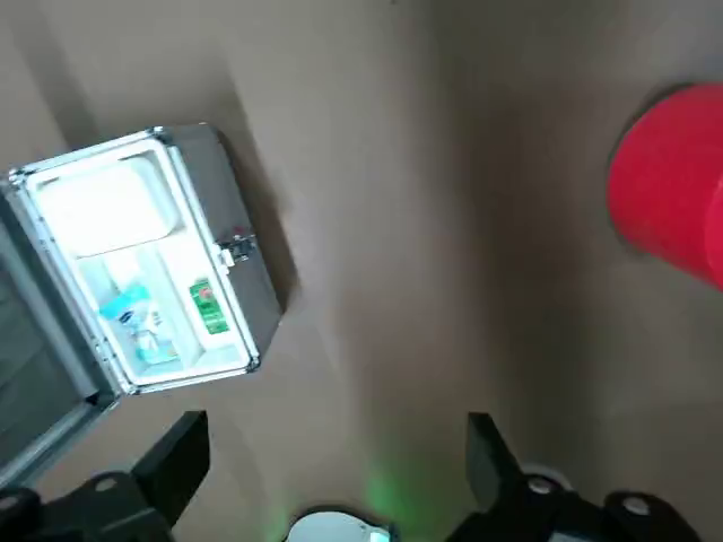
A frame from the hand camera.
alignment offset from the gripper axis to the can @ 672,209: 272 millimeters to the right and 81 millimeters up
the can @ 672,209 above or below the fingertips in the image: above
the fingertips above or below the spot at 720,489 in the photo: above
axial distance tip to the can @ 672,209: 237 millimeters
